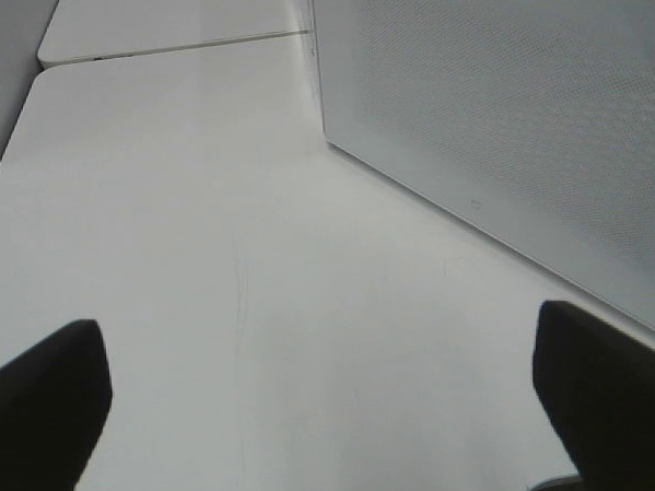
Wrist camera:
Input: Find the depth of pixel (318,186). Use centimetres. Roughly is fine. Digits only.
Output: 52
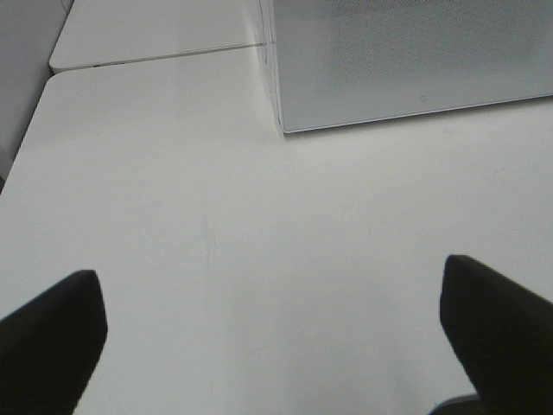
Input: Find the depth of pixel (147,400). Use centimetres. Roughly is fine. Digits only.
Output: 35
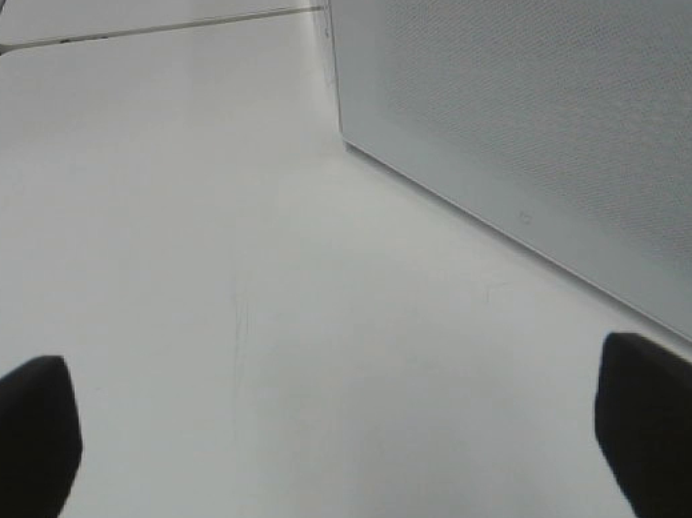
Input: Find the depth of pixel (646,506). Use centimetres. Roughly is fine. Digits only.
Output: 11
